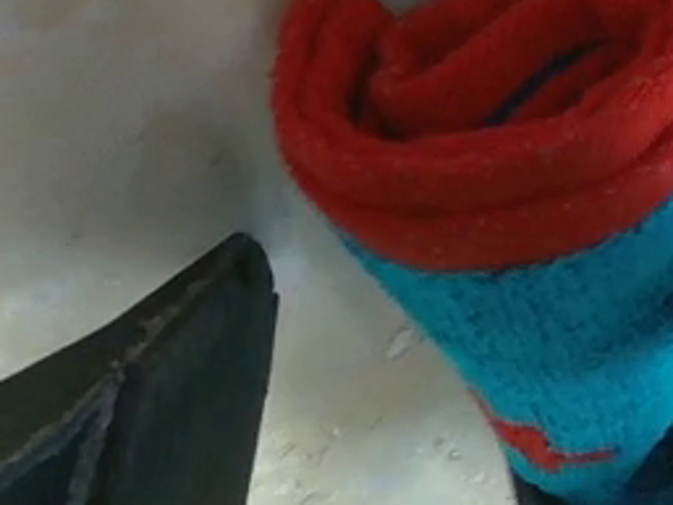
(1) I'd like to know the distance between point 145,22 and point 551,273. Measure in inches.
Solution: About 2.1 in.
(2) I'd like to know the distance between point 475,150 and point 72,71. Measure in inches.
Solution: About 1.8 in.
(3) I'd like to know the distance between point 312,485 and point 45,252. Measure in inches.
Solution: About 3.0 in.
(4) which is deeper point 45,252 or point 312,485
Solution: point 312,485
(5) More than 7.6 in between the camera and point 475,150?
Solution: no
